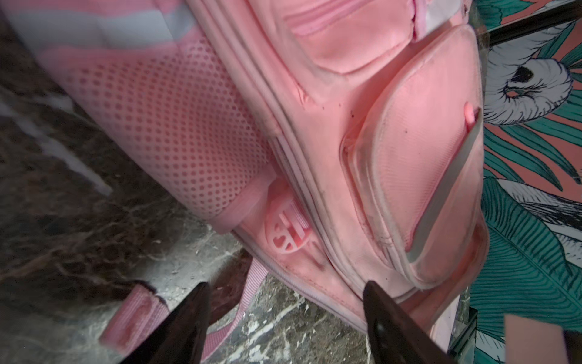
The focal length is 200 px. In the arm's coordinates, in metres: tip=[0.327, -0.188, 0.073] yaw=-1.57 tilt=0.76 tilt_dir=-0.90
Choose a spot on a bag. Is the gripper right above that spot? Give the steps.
Bag: at (298, 114)
Going straight down, the gripper lands at: (232, 253)
Gap right in the image: about 0.004 m
Gap up in the image: about 0.076 m
Image right, in the arm's axes = (cos(yaw), sin(yaw)) = (cos(-1.57), sin(-1.57)) = (0.001, -1.000)
Image up, in the arm's axes = (-sin(yaw), cos(yaw)) = (1.000, 0.001)
Move = gap right * image right + gap up * image up = 0.004 * (0.001, -1.000) + 0.076 * (1.000, 0.001) = (0.076, -0.004) m
Goal = tip + move = (0.327, -0.188) + (0.076, -0.004) = (0.403, -0.192) m
Distance to move = sqrt(0.076^2 + (-0.004)^2) = 0.076 m
Lined up (within 0.02 m)? 0.076 >= 0.02, so no
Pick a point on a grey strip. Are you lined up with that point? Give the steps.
Grey strip: at (427, 221)
Going straight down, the gripper lands at: (232, 253)
Gap right in the image: about 0.124 m
Gap up in the image: about 0.017 m
Image right, in the arm's axes = (cos(yaw), sin(yaw)) = (cos(-1.57), sin(-1.57)) = (0.001, -1.000)
Image up, in the arm's axes = (-sin(yaw), cos(yaw)) = (1.000, 0.001)
Move = gap right * image right + gap up * image up = 0.124 * (0.001, -1.000) + 0.017 * (1.000, 0.001) = (0.017, -0.124) m
Goal = tip + move = (0.327, -0.188) + (0.017, -0.124) = (0.344, -0.312) m
Distance to move = sqrt(0.017^2 + (-0.124)^2) = 0.125 m
Lined up (within 0.02 m)? 0.125 >= 0.02, so no
